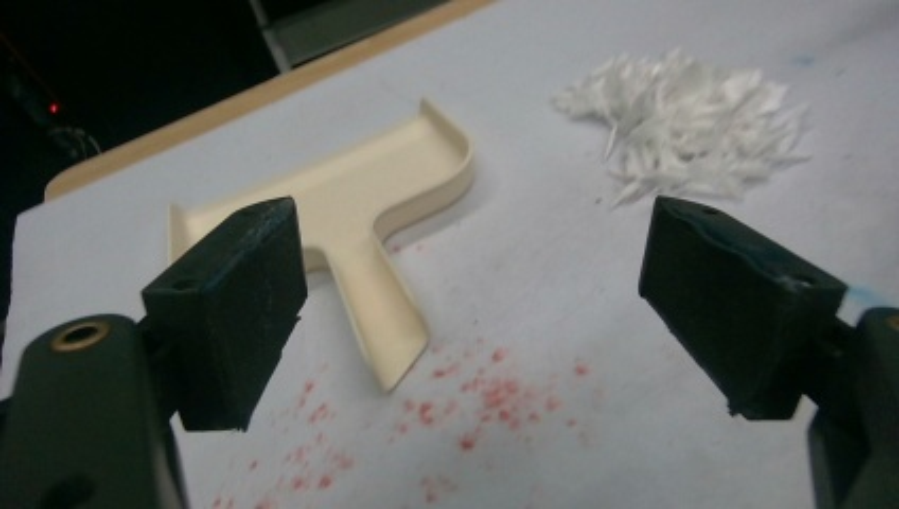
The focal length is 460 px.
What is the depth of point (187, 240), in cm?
27.4
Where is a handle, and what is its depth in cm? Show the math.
Location: (382, 310)
Opposite edges: (353, 324), (412, 300)
Size in pixels = √((412 - 353)² + (324 - 300)²) = 64 px
Real size ≈ 2.9 cm
Distance = focal length × real size / size in pixels = 460 × 2.9 / 64 = 20.8 cm
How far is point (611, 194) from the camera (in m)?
0.237
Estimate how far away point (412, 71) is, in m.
0.378
